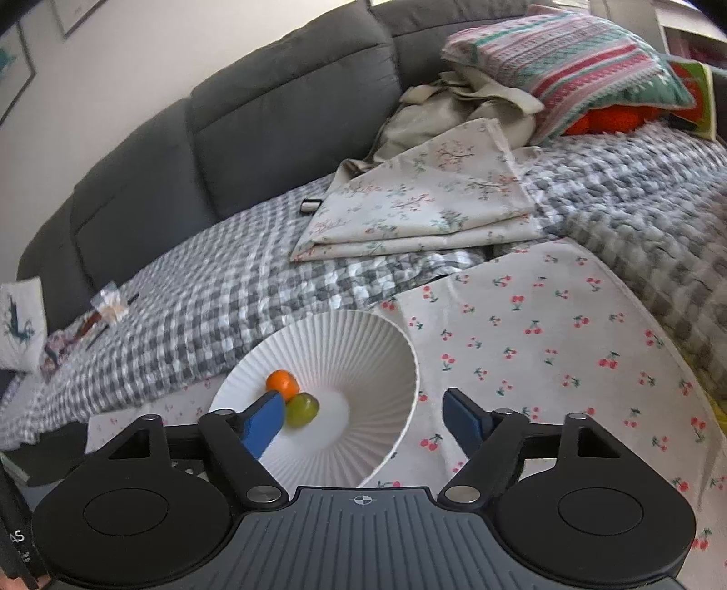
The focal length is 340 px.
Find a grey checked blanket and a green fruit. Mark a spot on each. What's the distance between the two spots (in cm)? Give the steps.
Grey checked blanket: pixel (216, 296), depth ≈ 45.3 cm
Green fruit: pixel (301, 408), depth ≈ 29.5 cm
Gap across the image ≈ 19.1 cm
Depth gap = 45.3 - 29.5 = 15.8 cm
Distance = √(gap across the image² + depth gap²) = √(19.1² + 15.8²) = 24.8 cm
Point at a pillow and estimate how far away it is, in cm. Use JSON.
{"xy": [576, 62], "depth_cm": 32.6}
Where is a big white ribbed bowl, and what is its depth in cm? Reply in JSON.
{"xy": [352, 359], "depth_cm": 32.2}
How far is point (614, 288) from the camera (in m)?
0.235
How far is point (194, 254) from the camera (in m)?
0.700
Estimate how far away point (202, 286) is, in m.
0.494
